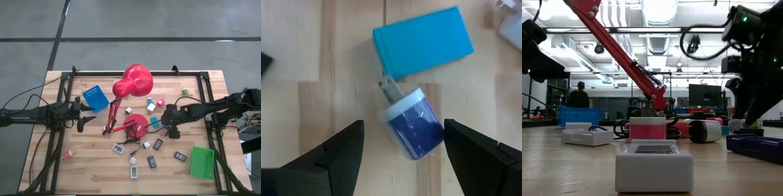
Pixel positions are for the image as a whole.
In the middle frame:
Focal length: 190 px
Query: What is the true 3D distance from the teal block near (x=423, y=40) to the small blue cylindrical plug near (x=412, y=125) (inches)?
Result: 2.3
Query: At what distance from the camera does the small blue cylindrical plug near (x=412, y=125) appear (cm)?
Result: 11.5
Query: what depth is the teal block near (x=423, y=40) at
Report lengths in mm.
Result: 131
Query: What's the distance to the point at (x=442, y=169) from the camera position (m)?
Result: 0.150
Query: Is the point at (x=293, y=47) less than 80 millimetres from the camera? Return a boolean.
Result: false
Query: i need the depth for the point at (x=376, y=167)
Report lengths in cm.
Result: 14.3
